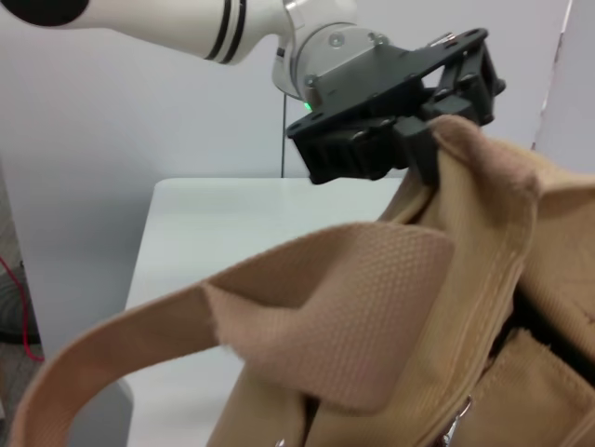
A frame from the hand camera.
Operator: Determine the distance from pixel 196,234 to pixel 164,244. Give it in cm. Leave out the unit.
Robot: 4.5
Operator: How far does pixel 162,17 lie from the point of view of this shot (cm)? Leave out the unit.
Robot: 36.6
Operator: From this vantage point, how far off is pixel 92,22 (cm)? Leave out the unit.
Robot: 36.2
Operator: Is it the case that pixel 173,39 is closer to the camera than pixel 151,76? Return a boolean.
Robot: true
